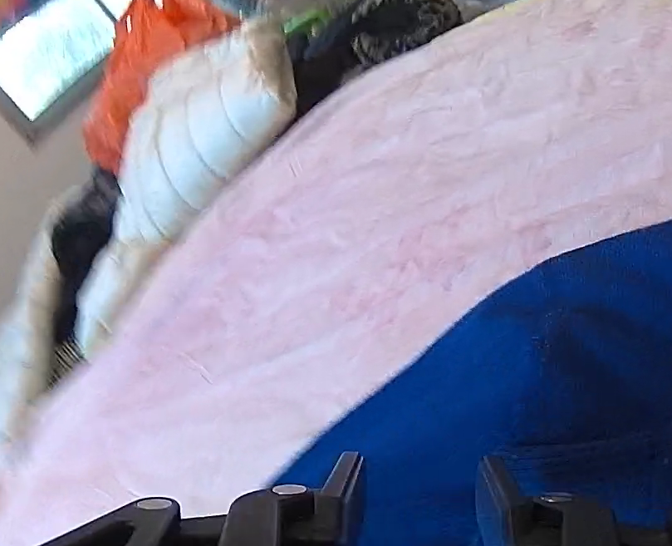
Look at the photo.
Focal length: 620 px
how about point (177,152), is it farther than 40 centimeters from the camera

Yes

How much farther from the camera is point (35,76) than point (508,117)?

My estimate is 159.6 centimeters.

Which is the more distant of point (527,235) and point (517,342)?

Farther: point (527,235)

